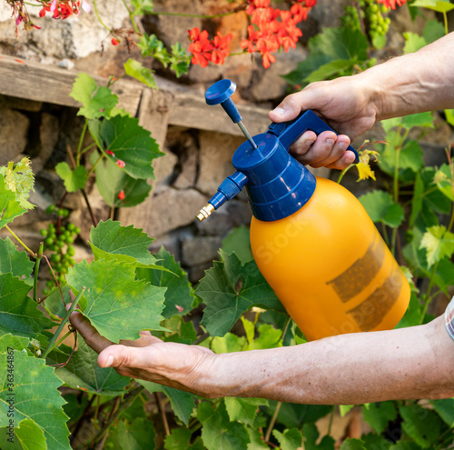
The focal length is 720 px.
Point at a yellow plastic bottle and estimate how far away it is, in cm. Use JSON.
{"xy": [310, 235], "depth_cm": 77.2}
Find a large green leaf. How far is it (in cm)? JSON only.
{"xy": [117, 299], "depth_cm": 72.6}
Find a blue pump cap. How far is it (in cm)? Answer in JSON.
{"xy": [273, 178], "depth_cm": 76.4}
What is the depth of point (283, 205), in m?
0.77
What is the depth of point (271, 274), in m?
0.80
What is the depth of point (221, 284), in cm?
89.8
